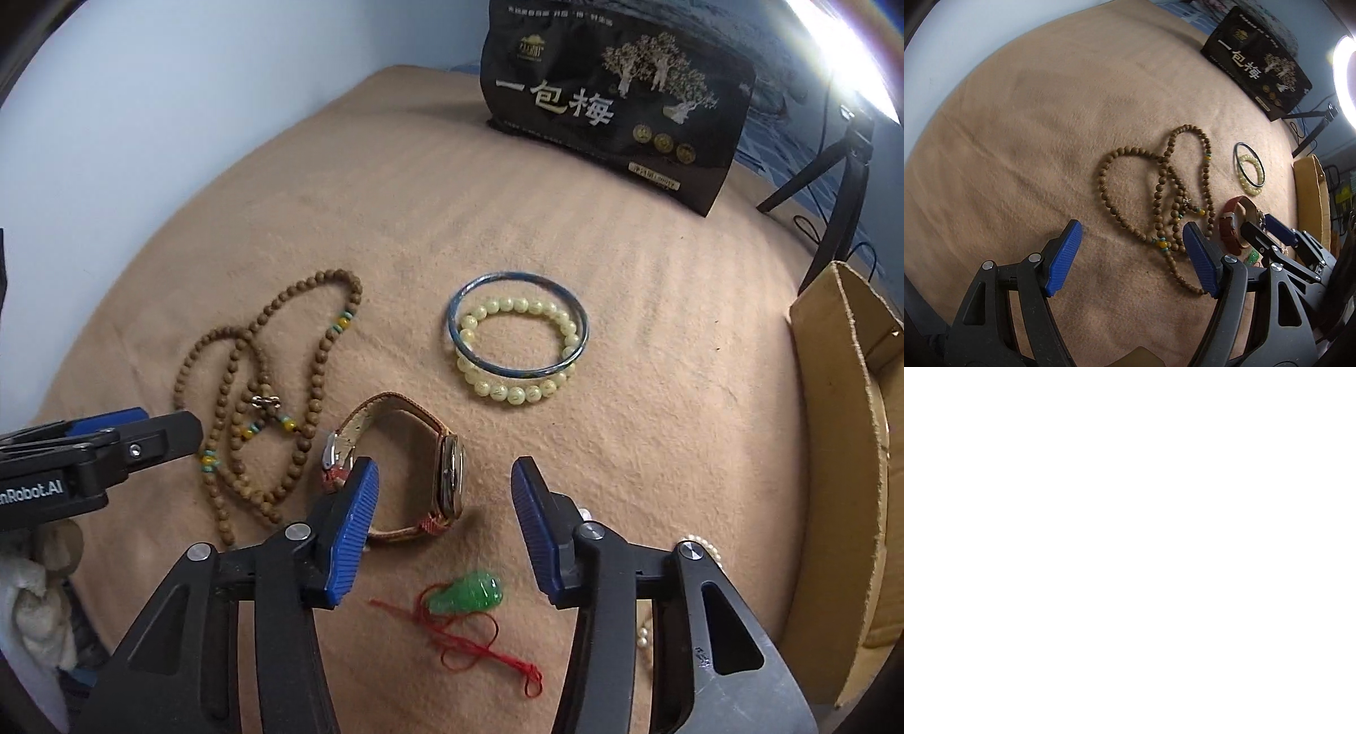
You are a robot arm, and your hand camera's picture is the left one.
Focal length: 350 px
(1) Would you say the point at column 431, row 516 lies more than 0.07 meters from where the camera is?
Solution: yes
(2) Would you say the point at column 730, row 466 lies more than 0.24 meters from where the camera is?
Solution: no
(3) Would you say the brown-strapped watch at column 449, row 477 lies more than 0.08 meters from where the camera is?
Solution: yes
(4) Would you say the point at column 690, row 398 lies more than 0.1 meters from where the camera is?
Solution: yes
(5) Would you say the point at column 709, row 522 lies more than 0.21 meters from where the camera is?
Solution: no
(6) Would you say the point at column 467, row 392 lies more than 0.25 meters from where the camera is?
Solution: no
